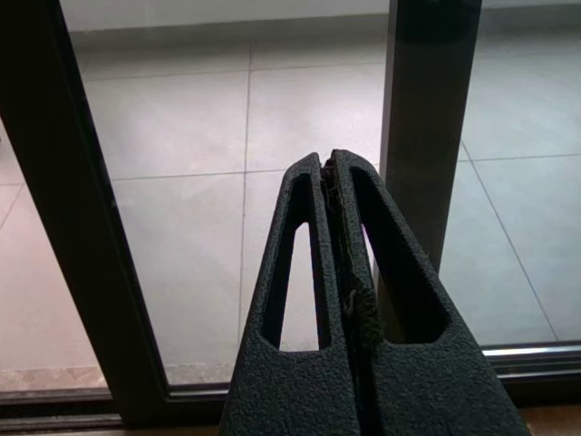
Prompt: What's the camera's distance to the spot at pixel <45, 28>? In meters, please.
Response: 0.531 meters

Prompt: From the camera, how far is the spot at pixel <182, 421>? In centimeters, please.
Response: 97.1 centimeters

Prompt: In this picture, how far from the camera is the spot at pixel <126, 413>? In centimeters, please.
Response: 94.8 centimeters

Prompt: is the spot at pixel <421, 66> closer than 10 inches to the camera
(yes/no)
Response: no

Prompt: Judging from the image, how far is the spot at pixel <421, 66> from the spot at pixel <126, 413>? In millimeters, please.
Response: 710 millimeters

